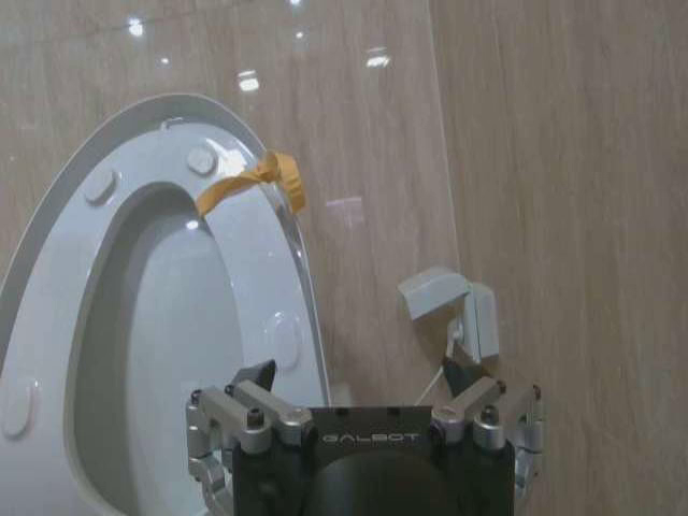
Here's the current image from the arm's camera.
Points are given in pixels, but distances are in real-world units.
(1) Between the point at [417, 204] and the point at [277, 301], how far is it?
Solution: Around 40.9 centimeters, point to point.
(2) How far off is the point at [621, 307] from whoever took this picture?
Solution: Close to 33.0 centimeters.
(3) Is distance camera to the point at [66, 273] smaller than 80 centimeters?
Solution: yes
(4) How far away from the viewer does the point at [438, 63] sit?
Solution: It's about 71.6 centimeters away.
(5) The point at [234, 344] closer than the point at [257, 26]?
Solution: yes
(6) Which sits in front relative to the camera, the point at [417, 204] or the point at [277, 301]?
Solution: I'd say the point at [277, 301].
